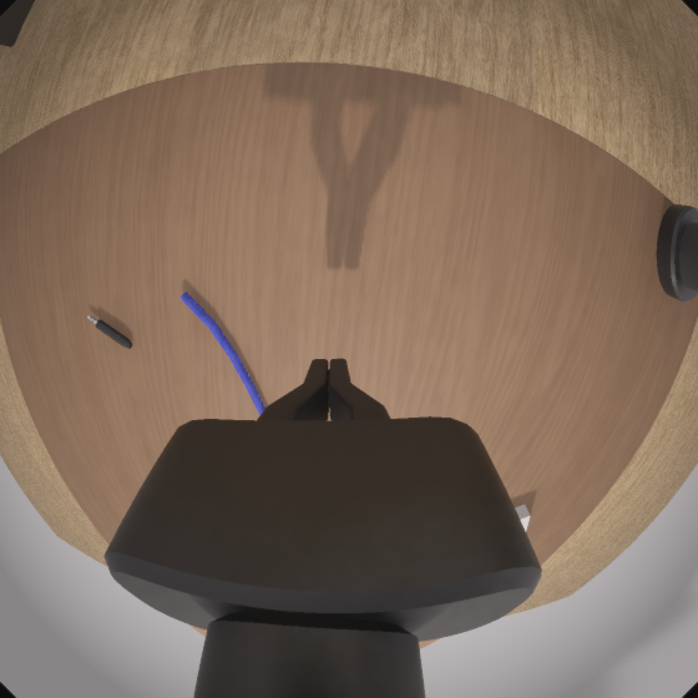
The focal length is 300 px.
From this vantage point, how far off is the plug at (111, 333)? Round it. Around 18 centimetres.
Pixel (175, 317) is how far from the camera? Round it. Around 18 centimetres.
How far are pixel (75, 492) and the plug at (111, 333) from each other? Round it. Around 38 centimetres.
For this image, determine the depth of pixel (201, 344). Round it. Around 19 centimetres.
